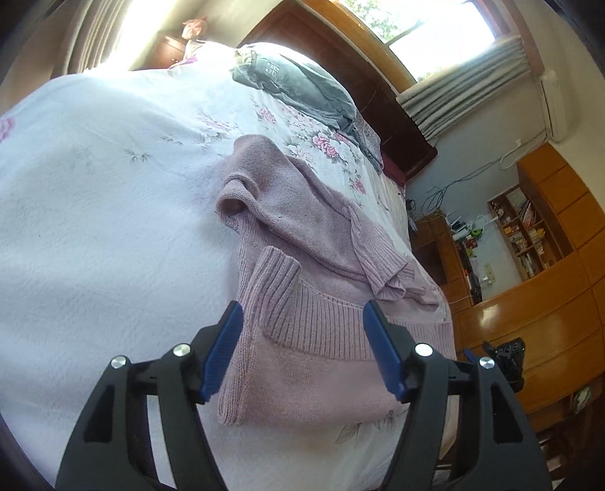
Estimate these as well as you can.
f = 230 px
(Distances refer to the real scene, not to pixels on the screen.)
What distance is there between the point at <238, 269> and the point at <130, 212>? No need to be exact.
approx. 13 centimeters
Depth of the point at <218, 96> from the viewer? No need to be exact.
approx. 59 centimeters
How far is the point at <475, 321> to the point at <218, 96>? No need to be exact.
approx. 232 centimeters
how far is the point at <425, 219> from the point at <228, 388> in real life
No need to be exact.
approx. 276 centimeters
Please tell me the depth of the point at <228, 388> as seen from the camera. No need to be exact.
approx. 15 centimeters
